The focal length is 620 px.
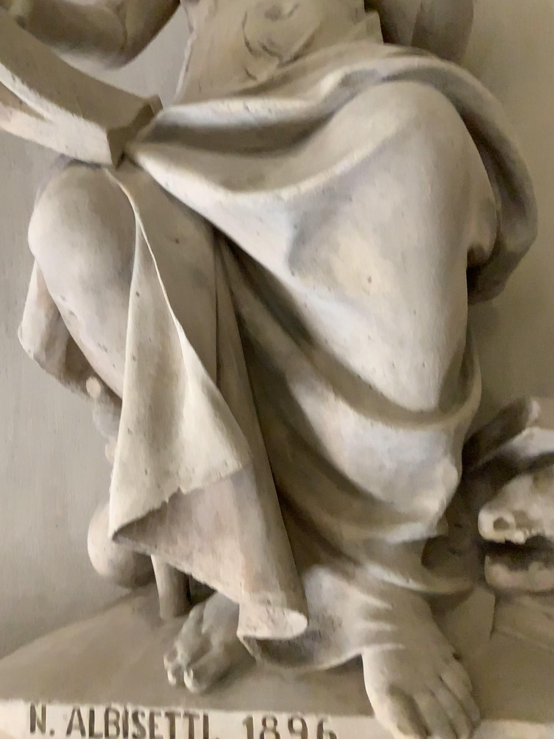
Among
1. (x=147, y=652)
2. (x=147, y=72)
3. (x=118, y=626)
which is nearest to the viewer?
(x=147, y=652)

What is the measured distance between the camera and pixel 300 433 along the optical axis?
1.23m

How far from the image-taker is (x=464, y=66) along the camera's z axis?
221 cm

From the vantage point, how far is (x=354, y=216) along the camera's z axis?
102cm

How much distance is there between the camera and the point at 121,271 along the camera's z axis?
1175mm

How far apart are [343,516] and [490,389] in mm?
1060

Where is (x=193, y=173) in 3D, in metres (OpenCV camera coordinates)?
(-0.15, -0.35, 1.10)

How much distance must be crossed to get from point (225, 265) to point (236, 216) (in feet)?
0.46

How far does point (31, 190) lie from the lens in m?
2.35

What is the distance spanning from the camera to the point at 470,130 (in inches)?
48.1

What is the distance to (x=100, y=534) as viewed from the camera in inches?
64.6

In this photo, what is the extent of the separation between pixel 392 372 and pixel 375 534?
339mm

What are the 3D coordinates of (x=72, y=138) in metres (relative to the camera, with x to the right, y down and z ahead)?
(-0.41, -0.45, 1.22)

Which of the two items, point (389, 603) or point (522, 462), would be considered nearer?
point (389, 603)

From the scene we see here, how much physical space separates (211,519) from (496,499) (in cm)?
61

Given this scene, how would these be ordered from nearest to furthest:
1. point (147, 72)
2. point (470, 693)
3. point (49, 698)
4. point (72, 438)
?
point (470, 693)
point (49, 698)
point (147, 72)
point (72, 438)

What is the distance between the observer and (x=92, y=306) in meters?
1.17

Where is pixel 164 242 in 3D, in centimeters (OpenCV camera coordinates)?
(-21, -23, 113)

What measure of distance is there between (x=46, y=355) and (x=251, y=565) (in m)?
0.83

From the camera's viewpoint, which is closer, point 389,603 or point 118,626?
point 389,603

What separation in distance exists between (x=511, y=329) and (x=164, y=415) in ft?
4.66

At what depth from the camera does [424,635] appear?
3.95 feet

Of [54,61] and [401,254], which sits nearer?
[401,254]
